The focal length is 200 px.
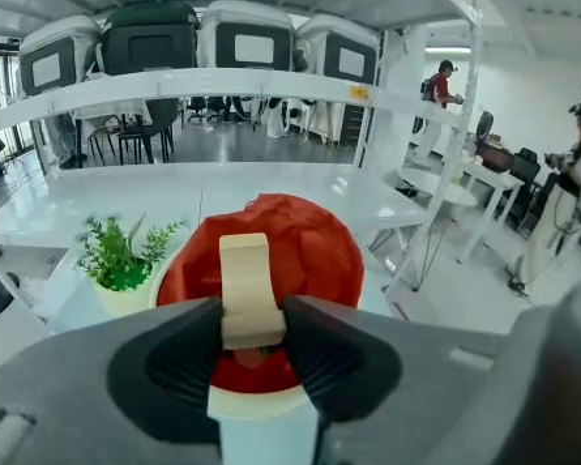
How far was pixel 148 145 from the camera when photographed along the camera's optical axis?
128.2 centimetres

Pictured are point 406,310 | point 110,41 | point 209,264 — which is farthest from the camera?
point 406,310

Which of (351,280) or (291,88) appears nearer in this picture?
(351,280)

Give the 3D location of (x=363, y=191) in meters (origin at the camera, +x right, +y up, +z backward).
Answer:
(0.352, 0.188, -0.917)

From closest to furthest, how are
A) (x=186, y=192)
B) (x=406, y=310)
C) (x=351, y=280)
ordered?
1. (x=351, y=280)
2. (x=186, y=192)
3. (x=406, y=310)

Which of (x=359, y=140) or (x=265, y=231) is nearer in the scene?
(x=265, y=231)

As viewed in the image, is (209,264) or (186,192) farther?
(186,192)

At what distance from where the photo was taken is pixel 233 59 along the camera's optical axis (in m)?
0.411

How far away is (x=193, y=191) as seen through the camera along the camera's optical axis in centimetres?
66.7

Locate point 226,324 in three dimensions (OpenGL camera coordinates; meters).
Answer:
(-0.033, -0.051, -0.099)

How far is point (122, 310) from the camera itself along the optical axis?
24.6 centimetres

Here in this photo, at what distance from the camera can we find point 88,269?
21.4cm

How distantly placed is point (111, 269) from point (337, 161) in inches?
120.70

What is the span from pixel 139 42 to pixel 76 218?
1.907ft

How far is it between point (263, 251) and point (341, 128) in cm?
346.6

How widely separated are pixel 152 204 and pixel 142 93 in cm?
40.2

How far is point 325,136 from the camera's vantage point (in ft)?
10.363

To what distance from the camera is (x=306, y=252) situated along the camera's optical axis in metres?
0.218

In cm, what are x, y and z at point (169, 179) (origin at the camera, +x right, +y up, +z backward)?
(-51.5, 21.8, -71.3)

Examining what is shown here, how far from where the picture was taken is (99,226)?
232 millimetres

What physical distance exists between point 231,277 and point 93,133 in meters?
2.057

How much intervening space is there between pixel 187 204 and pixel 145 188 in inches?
9.26

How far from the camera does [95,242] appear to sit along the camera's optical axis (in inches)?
8.91
